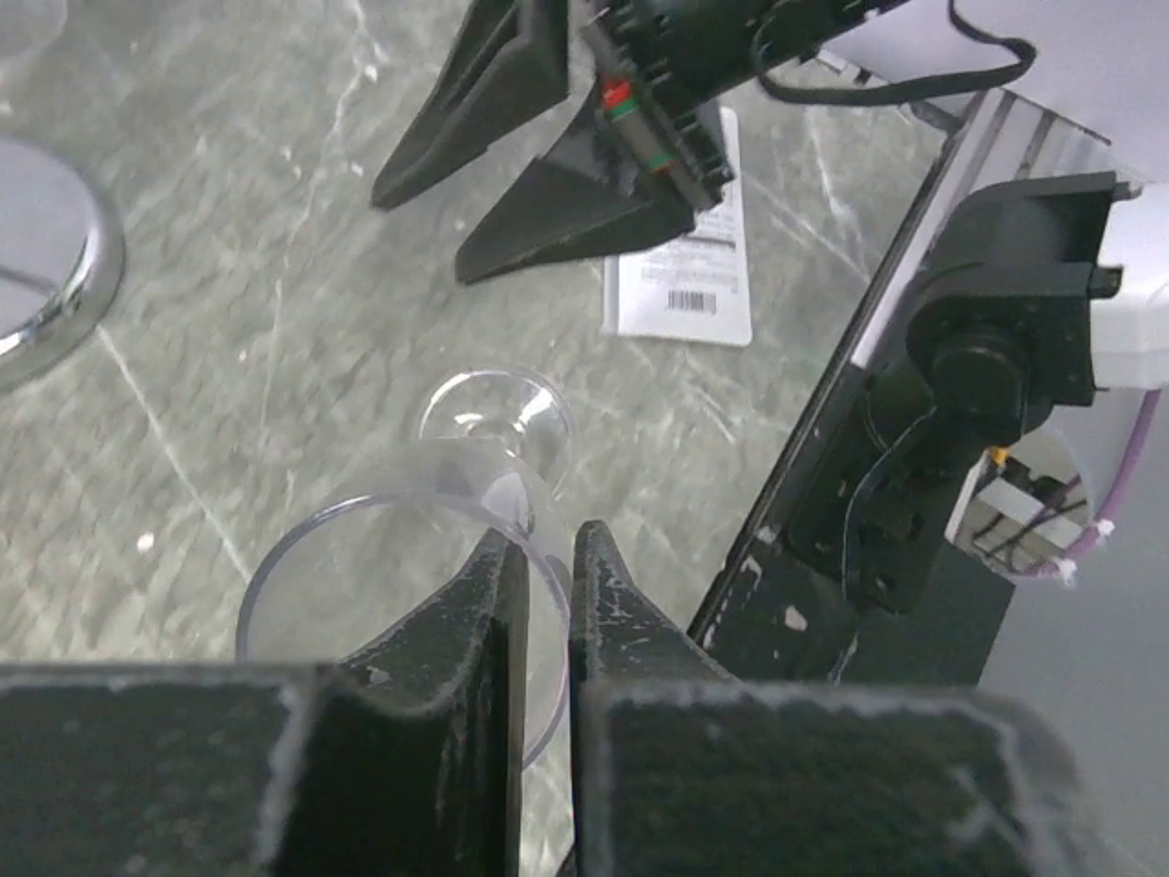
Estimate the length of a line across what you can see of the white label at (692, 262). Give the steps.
Actual size: about 8.2 cm
Edges: (604, 269), (746, 259)
Apparent size = sqrt((746 - 604)^2 + (269 - 259)^2) = 142 px
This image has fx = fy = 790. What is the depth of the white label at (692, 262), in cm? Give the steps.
Distance from the camera = focal length * actual size / apparent size = 790 * 8.2 / 142 = 45.6 cm
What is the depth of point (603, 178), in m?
0.267
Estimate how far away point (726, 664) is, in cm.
35.4
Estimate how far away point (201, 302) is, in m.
0.389
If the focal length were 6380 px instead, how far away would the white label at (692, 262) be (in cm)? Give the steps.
Distance from the camera = focal length * actual size / apparent size = 6380 * 8.2 / 142 = 368.4 cm
